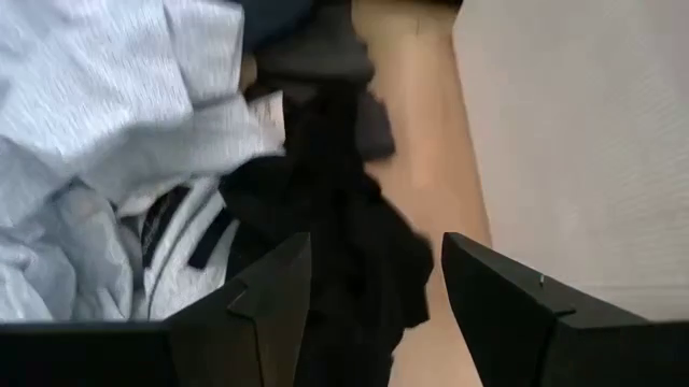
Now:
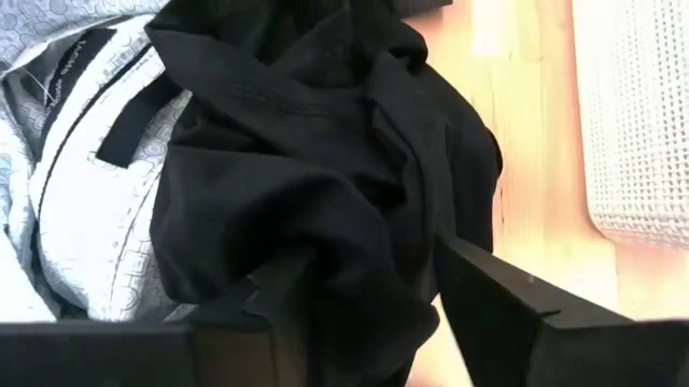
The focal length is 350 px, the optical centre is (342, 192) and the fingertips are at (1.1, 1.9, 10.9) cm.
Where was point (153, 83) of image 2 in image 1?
[217, 217]
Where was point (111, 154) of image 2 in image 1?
[195, 262]
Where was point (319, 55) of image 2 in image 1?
[313, 199]
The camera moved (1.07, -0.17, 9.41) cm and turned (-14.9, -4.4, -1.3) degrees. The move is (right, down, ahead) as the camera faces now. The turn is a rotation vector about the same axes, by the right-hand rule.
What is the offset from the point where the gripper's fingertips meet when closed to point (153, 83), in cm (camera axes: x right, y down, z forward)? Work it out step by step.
Same point in image 1: (217, 217)
Lens distortion: small
With the camera's turn undone = (217, 217) rotated by (14.9, 4.4, 1.3) degrees = (245, 123)
Disparity in x = 245 - 153 = 92 px
Pixels from centre = 245 - 342 = -97 px
Depth = (focal length × move right - pixels from centre × move ahead) / disparity = (350 × 1.07 - (-97) × 9.41) / 92 = (374.5 - (-912.77)) / 92 = 1287.27 / 92 = 14.0 cm
Right of the camera = (x - centre x) × depth / focal length = (153 - 342) × 14.0 / 350 = -7.6 cm
Down from the camera = (y - centre y) × depth / focal length = (83 - 192) × 14.0 / 350 = -4.4 cm
From the fingertips = (right, down, depth) - fingertips = (-7.6, -4.4, 14.0) - (1.1, 1.9, 10.9) = (-8.7, -6.3, 3.1) cm
Between the fingers? no
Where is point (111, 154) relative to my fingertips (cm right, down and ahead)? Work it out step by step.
Same point in image 1: (195, 262)
Lens distortion: small
With the camera's turn undone = (195, 262) rotated by (14.9, 4.4, 1.3) degrees = (227, 166)
Disparity in x = 227 - 111 = 116 px
Pixels from centre = 227 - 342 = -115 px
Depth = (focal length × move right - pixels from centre × move ahead) / disparity = (350 × 1.07 - (-115) × 9.41) / 116 = (374.5 - (-1082.15)) / 116 = 1456.65 / 116 = 12.6 cm
Right of the camera ≈ -8.5 cm
Down from the camera ≈ -1.4 cm
From the fingertips = (right, down, depth) - fingertips = (-8.5, -1.4, 12.6) - (1.1, 1.9, 10.9) = (-9.6, -3.3, 1.7) cm
Between the fingers? no
